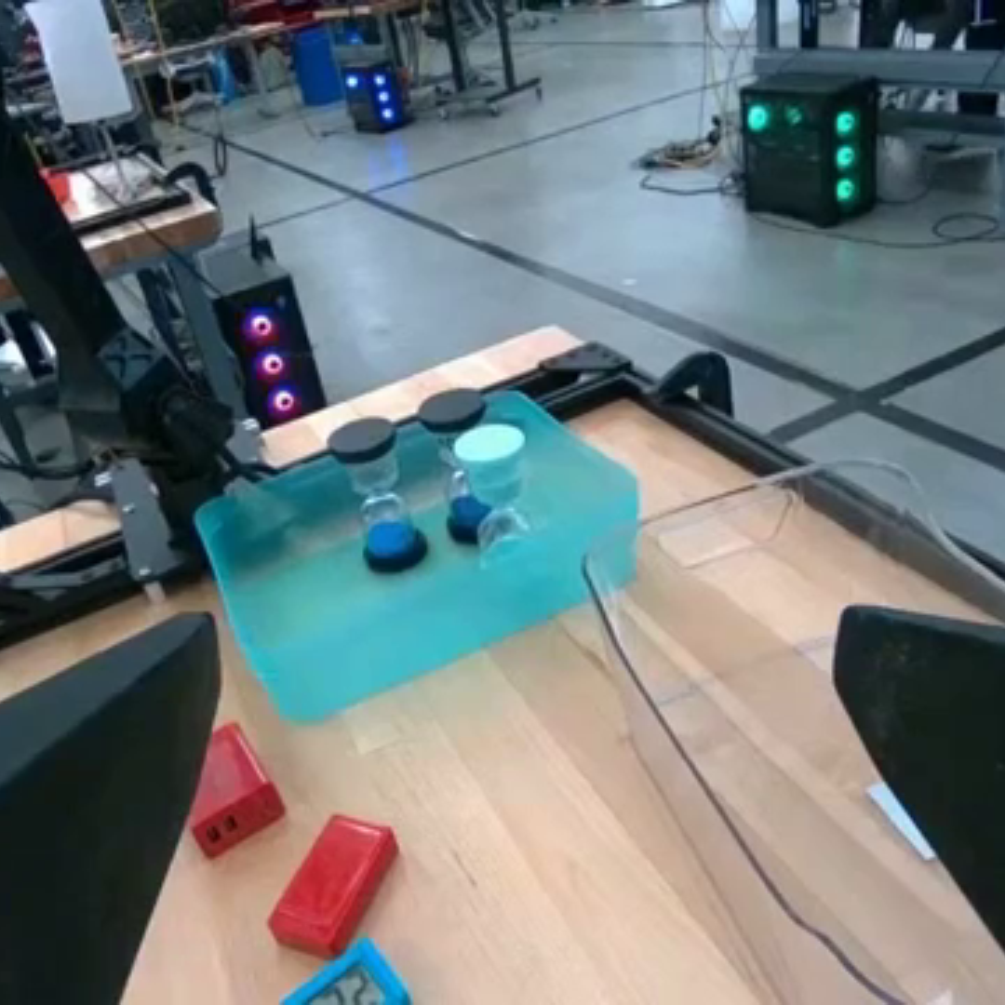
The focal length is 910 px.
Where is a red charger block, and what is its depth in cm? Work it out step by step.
Pixel: (330, 891)
Edge pixels: (299, 949), (366, 823)
Span in the image = √((366 - 299)² + (949 - 823)²) = 143 px
Real span ≈ 6.2 cm
Depth = focal length × real span / span in the image = 910 × 6.2 / 143 = 39.5 cm
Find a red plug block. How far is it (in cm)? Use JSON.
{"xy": [238, 805], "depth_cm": 45.5}
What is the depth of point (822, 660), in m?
0.490
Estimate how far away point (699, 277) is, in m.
3.159
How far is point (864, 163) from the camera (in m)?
3.322
